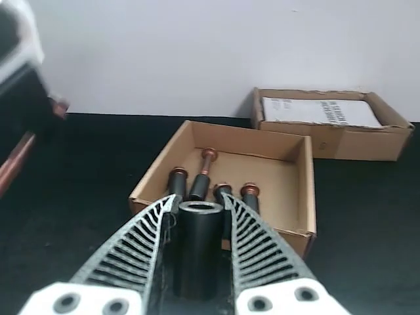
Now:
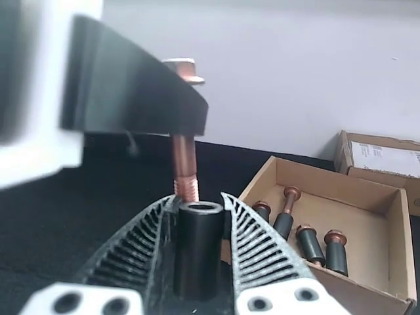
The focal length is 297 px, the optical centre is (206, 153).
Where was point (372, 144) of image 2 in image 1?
[282, 97]
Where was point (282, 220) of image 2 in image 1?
[200, 182]
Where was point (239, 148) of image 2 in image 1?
[160, 116]
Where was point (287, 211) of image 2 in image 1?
[204, 172]
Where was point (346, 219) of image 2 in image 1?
[261, 171]
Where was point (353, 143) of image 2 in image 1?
[265, 99]
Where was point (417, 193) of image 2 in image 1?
[322, 138]
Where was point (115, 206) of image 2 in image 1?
[21, 194]
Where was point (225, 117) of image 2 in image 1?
[139, 85]
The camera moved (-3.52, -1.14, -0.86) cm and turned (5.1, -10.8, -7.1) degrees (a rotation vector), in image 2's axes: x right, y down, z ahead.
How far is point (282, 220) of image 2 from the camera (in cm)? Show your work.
Match in image 1: (200, 182)
Lens distortion: small
Without the rotation = (200, 182) rotated by (-5.1, 10.8, 7.1) degrees = (251, 212)
Disparity in x = 251 - 282 = -31 px
Pixels from centre = 251 - 206 = 45 px
Depth = (focal length * move right - pixels from centre * move ahead) / disparity = (297 * (-3.52) - 45 * (-0.86)) / (-31) = (-1045.44 - (-38.7)) / (-31) = -1006.74 / (-31) = 32.5 cm
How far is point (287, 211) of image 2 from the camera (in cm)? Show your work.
Match in image 1: (204, 172)
Lens distortion: small
Without the rotation = (204, 172) rotated by (-5.1, 10.8, 7.1) degrees = (257, 202)
Disparity in x = 257 - 287 = -30 px
Pixels from centre = 257 - 206 = 51 px
Depth = (focal length * move right - pixels from centre * move ahead) / disparity = (297 * (-3.52) - 51 * (-0.86)) / (-30) = (-1045.44 - (-43.86)) / (-30) = -1001.58 / (-30) = 33.4 cm
